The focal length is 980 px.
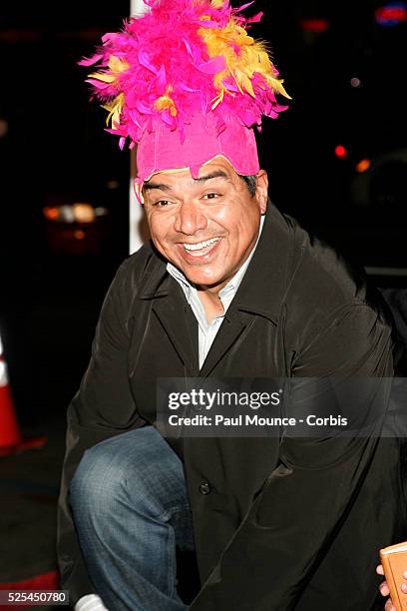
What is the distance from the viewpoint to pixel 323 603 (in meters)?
2.31

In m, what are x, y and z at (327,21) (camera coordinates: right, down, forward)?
(2.35, -5.37, 18.62)

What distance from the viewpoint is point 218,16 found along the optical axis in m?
2.20

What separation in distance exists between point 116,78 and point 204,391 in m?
0.77

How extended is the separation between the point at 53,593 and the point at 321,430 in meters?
1.11

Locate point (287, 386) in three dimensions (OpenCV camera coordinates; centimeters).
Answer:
(19, 19, 227)

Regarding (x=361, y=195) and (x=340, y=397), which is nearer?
(x=340, y=397)

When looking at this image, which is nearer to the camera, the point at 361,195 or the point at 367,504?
the point at 367,504

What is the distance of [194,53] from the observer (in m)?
2.14

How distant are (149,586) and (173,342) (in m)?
0.59

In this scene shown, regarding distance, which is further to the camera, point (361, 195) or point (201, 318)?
point (361, 195)

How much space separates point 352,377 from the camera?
2150 mm

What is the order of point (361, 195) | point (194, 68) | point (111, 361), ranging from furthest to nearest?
point (361, 195), point (111, 361), point (194, 68)

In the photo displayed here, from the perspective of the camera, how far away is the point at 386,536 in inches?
88.1

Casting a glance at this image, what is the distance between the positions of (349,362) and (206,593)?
616 millimetres

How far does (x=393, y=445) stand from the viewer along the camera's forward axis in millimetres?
2207

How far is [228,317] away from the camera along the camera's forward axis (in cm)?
230

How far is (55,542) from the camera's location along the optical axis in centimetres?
343

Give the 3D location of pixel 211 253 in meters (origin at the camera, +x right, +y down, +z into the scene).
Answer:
(0.02, -0.12, 2.27)

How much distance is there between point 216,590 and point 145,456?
0.43m

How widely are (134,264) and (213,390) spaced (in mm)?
442

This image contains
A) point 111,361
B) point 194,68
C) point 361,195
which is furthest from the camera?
point 361,195

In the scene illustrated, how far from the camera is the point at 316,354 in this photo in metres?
2.18
